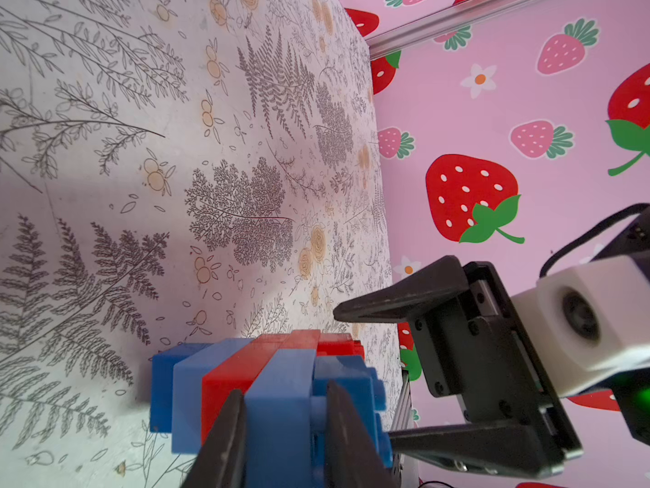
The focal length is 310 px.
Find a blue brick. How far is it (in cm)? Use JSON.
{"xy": [279, 393], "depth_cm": 8.3}
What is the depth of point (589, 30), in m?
0.543
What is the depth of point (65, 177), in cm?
12.8
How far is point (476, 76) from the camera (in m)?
0.627
